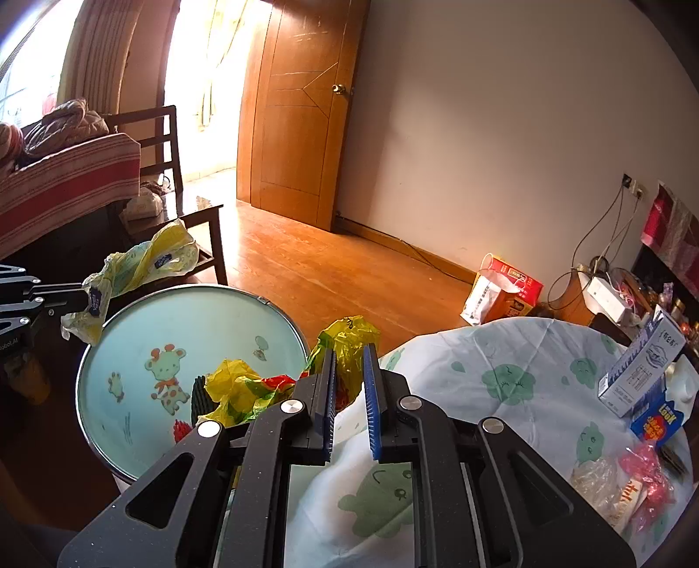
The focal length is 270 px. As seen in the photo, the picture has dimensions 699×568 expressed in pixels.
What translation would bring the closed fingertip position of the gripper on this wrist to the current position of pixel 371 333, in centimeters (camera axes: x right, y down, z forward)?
(1.2, -1.3, 0.6)

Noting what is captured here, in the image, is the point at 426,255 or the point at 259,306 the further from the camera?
the point at 426,255

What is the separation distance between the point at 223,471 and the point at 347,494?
0.103 m

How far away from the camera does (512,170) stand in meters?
1.175

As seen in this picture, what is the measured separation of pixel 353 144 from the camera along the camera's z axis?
158.9 cm

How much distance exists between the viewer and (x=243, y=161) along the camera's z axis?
196.8 centimetres

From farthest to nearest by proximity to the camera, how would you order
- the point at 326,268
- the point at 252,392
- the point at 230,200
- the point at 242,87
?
the point at 230,200 → the point at 242,87 → the point at 326,268 → the point at 252,392

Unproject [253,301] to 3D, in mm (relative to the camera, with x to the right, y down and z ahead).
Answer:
(-97, 16, 271)

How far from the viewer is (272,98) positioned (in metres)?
1.553

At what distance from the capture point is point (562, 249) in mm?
1175

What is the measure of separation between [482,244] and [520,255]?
0.818ft

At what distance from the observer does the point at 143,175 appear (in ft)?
2.865

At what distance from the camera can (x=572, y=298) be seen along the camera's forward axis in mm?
1085

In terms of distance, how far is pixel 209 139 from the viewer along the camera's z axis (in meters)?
2.740

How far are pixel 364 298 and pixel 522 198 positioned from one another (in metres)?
1.052

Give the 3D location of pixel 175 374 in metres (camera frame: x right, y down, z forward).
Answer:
(-0.227, 0.117, 0.295)

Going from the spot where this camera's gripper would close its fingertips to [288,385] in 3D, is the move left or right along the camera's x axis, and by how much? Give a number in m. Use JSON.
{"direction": "left", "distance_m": 0.027}

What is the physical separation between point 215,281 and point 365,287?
76.9 centimetres

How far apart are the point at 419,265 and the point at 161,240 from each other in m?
1.595

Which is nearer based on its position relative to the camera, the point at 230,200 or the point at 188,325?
the point at 188,325

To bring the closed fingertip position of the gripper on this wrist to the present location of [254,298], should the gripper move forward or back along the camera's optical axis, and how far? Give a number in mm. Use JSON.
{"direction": "forward", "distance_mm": 140}

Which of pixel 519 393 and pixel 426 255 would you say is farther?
pixel 426 255

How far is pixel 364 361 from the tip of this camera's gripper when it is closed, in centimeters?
2.4

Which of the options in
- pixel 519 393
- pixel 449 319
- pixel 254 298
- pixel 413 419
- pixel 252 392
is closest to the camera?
pixel 413 419

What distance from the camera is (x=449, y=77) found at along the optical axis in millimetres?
1097

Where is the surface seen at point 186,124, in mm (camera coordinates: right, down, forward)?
(-1936, -1978, 2422)
